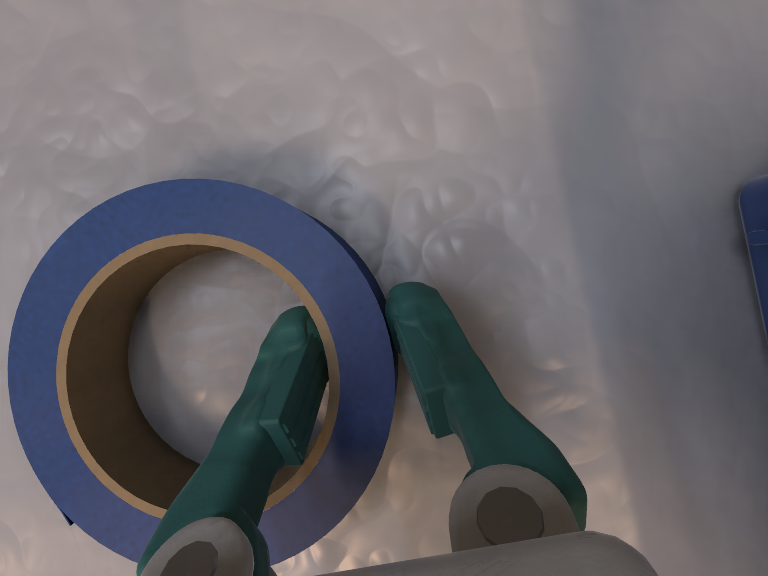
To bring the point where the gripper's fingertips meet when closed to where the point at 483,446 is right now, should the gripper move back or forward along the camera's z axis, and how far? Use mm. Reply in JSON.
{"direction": "back", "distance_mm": 51}

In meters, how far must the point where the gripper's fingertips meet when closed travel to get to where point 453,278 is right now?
0.034

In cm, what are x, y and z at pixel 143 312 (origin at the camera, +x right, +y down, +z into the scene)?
(-8.3, 0.8, 13.9)

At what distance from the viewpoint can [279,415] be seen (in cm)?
8.8

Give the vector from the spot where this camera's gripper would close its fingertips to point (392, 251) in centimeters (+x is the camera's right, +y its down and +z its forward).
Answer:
(1.0, -2.3, 1.0)

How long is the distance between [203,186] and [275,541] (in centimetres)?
10.0

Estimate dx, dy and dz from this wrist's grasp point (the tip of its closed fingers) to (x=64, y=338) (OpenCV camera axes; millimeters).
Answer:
(-84, 3, -8)

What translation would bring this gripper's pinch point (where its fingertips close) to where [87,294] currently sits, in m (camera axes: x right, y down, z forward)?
(-0.077, -0.010, -0.009)

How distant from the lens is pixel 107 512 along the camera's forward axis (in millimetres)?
116

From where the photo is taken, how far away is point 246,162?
0.441 ft

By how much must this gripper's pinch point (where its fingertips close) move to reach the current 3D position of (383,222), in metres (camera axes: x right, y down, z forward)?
(0.007, -0.033, 0.009)

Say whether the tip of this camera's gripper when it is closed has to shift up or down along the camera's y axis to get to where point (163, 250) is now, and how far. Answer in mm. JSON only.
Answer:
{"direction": "up", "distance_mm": 22}

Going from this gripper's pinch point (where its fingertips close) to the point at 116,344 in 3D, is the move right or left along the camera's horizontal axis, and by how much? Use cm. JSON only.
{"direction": "left", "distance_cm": 8.2}

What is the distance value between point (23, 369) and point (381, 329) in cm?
10.4

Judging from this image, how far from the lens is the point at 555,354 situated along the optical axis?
5.09 inches

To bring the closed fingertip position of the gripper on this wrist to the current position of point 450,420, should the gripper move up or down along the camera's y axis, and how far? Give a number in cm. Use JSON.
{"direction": "down", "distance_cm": 1.7}

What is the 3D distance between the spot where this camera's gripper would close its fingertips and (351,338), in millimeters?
14

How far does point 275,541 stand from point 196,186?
0.101 metres

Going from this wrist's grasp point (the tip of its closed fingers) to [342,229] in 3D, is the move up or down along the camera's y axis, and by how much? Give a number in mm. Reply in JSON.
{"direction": "up", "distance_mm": 31}

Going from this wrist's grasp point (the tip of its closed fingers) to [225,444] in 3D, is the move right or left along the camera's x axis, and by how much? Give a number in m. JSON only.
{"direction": "left", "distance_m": 0.027}
